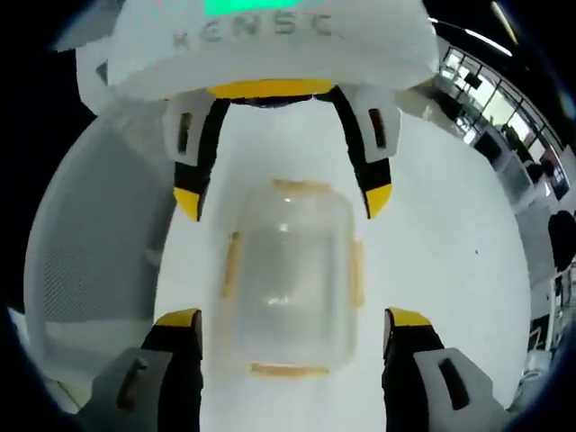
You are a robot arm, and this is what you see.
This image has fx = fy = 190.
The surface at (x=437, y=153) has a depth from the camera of 408 millimeters.
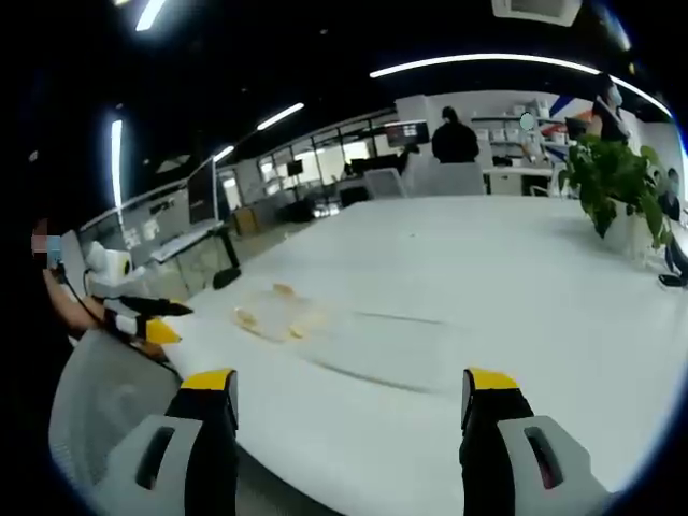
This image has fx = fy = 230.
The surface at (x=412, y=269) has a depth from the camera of 440 millimeters.
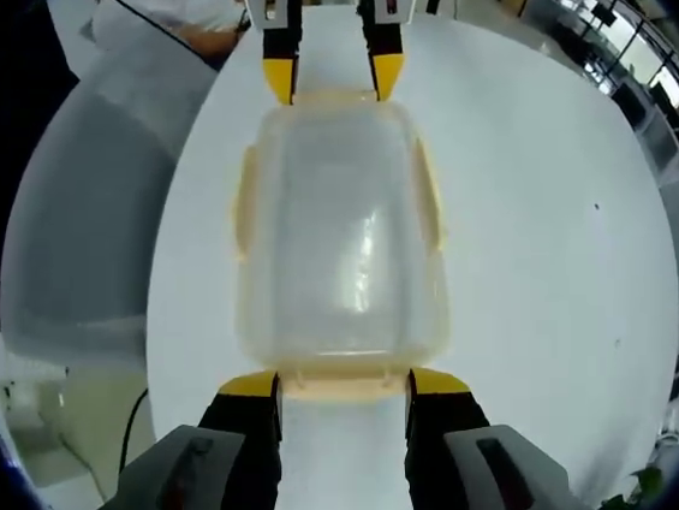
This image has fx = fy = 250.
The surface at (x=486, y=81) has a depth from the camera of 286 millimeters.
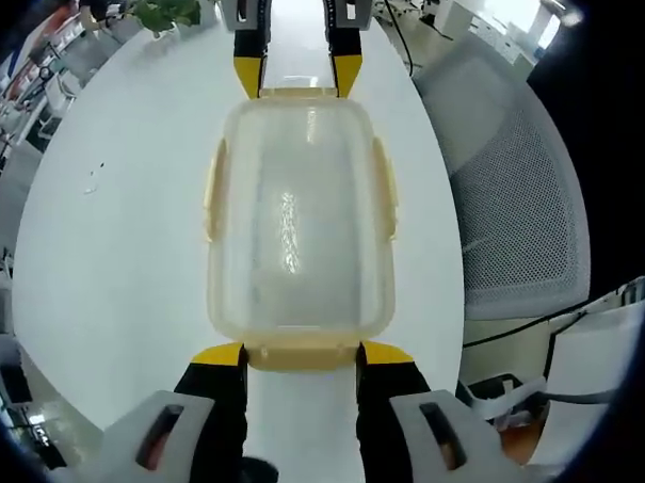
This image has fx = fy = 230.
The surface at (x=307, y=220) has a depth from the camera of 193 millimeters.
